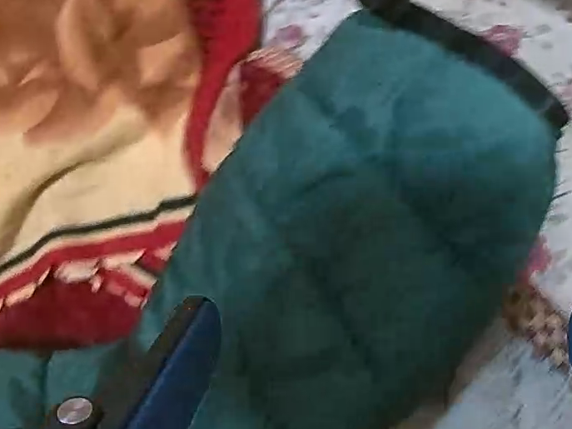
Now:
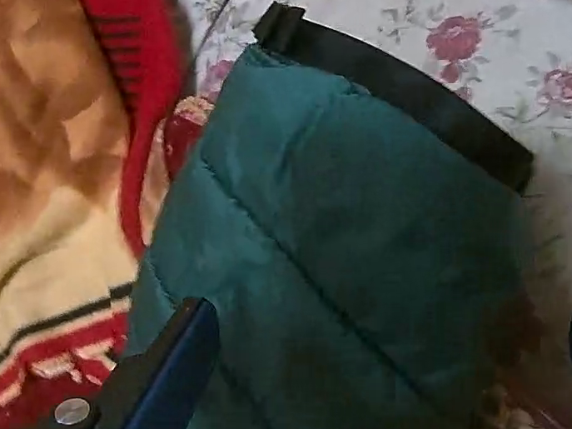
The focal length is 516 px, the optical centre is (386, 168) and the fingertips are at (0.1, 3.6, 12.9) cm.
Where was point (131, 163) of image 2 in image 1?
[201, 95]
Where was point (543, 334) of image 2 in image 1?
[550, 260]
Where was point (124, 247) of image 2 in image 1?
[182, 167]
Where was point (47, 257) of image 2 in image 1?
[96, 168]
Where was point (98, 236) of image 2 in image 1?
[152, 155]
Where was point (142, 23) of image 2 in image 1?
out of view
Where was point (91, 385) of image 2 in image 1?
[109, 298]
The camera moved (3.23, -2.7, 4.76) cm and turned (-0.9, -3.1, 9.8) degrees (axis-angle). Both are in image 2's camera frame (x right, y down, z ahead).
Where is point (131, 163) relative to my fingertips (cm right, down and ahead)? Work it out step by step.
Same point in image 1: (201, 95)
Lens distortion: too large to triangulate
Depth by eye ≈ 23.5 cm
Right of the camera ≈ -12.8 cm
Down from the camera ≈ -0.2 cm
From the fingertips = (right, down, depth) − fingertips = (-12.8, -0.2, 23.5) − (0.1, 3.6, 12.9) = (-12.9, -3.8, 10.6) cm
Between the fingers? no
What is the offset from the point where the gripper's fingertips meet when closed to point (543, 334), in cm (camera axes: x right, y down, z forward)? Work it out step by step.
Same point in image 1: (550, 260)
Lens distortion: significant, but it mostly cancels in the depth
With the camera's turn undone = (550, 260) rotated by (0.9, 3.1, -9.8) degrees = (594, 221)
Parallax in y = 221 − 334 = -113 px
Pixels from centre = 221 − 168 = 53 px
Depth = (focal length × move down − pixels from centre × move ahead) ÷ parallax = (516 × (-2.7) − 53 × 4.76) ÷ (-113) = (-1393.2 − 252.28) ÷ (-113) = -1645.48 ÷ (-113) = 14.6 cm
Right of the camera ≈ 4.7 cm
Down from the camera ≈ 5.0 cm
From the fingertips = (right, down, depth) − fingertips = (4.7, 5.0, 14.6) − (0.1, 3.6, 12.9) = (4.6, 1.4, 1.7) cm
Between the fingers? maybe
